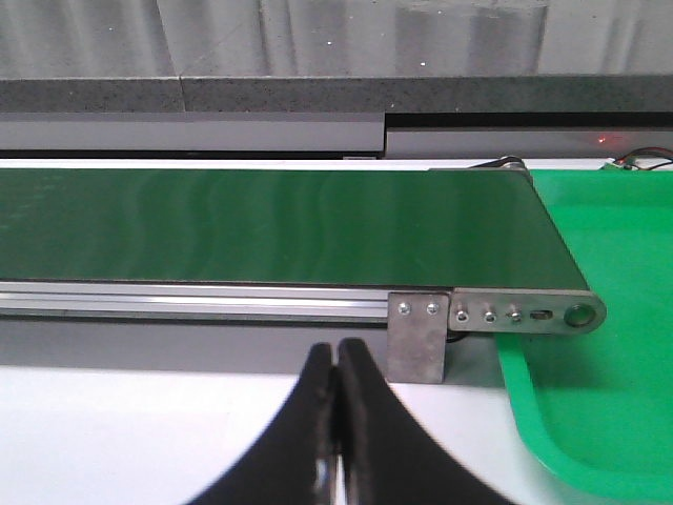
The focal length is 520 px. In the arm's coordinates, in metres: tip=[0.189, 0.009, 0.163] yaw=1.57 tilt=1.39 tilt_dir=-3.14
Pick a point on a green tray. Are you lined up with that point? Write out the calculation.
Green tray: pixel (599, 358)
Spot straight below the gripper: below the image
Gap right in the image ≈ 0.160 m
Gap up in the image ≈ 0.158 m
Image right, in the arm's axes = (cos(yaw), sin(yaw)) = (cos(1.57), sin(1.57)) = (0.001, 1.000)
Image up, in the arm's axes = (-sin(yaw), cos(yaw)) = (-1.000, 0.001)
Move = gap right × image right + gap up × image up = 0.160 × (0.001, 1.000) + 0.158 × (-1.000, 0.001) = (-0.158, 0.160) m
Goal = tip + move = (0.189, 0.009) + (-0.158, 0.160) = (0.031, 0.169) m
Distance to move = √((-0.158)² + 0.160²) = 0.225 m
Lined up (within 0.02 m)? 0.225 ≥ 0.02, so no
